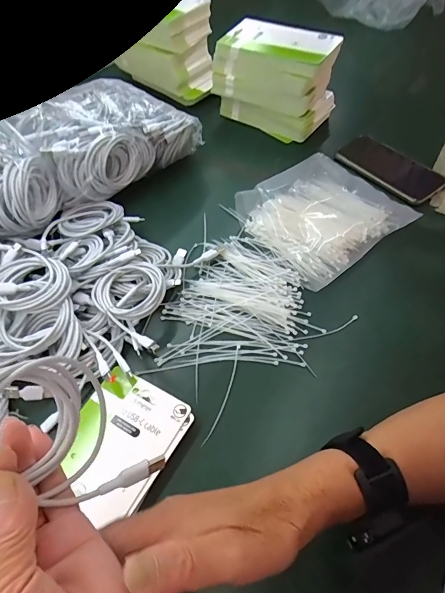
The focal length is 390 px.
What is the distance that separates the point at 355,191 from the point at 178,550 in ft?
1.624

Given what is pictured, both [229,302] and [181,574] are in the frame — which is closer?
[181,574]

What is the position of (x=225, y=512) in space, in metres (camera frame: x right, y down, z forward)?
(0.002, 0.136, 0.245)

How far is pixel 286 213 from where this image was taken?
51.9 cm

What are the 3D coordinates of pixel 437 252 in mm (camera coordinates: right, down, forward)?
(270, -55, 487)

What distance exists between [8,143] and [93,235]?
14.1 centimetres

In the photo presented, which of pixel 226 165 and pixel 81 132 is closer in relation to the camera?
pixel 81 132

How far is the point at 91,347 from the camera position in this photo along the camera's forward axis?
421 mm

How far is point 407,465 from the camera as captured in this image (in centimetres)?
30.1

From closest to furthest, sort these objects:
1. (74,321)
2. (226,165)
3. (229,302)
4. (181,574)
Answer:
(181,574), (74,321), (229,302), (226,165)

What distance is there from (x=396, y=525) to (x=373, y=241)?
0.334m

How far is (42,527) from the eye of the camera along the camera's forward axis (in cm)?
22.7

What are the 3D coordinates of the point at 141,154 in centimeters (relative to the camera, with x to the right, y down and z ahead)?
(-11.3, -20.0, 54.5)

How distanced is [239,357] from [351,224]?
0.233m

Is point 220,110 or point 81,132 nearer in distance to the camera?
point 81,132

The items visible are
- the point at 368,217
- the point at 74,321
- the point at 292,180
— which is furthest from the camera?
the point at 292,180

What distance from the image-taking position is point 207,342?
0.448 metres

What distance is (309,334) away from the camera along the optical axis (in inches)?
17.69

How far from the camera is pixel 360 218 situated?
1.719 ft

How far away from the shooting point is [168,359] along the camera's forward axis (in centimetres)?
44.0

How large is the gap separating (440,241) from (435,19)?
0.608m

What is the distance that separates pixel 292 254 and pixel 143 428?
276 millimetres

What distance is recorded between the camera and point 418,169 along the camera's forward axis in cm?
53.8
